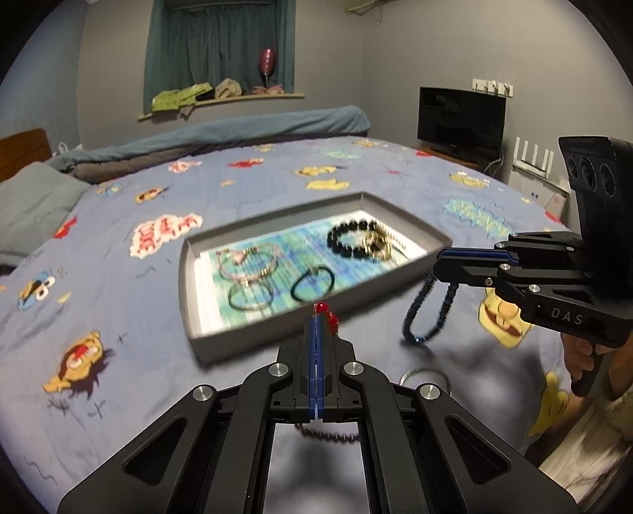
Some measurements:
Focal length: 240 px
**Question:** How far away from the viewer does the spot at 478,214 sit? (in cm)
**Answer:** 40.8

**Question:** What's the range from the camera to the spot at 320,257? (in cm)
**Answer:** 30.4

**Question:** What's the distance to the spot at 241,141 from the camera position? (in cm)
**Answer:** 105.6

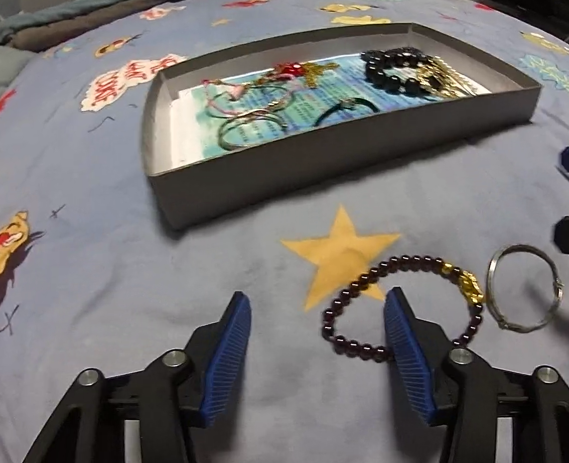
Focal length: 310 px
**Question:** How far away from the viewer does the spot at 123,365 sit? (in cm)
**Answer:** 10.9

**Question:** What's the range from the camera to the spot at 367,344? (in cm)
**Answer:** 11.3

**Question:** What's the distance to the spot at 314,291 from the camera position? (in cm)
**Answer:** 12.8

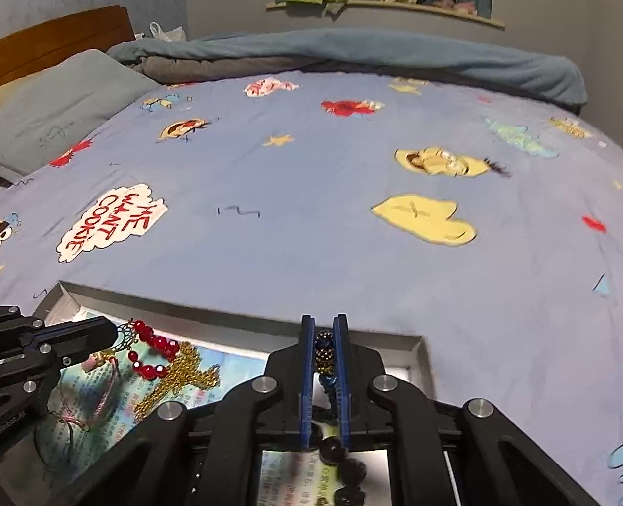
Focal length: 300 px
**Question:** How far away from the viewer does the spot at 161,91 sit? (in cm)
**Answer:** 85.0

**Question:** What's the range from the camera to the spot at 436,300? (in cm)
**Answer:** 19.8

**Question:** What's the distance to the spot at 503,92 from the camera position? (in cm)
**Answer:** 71.4

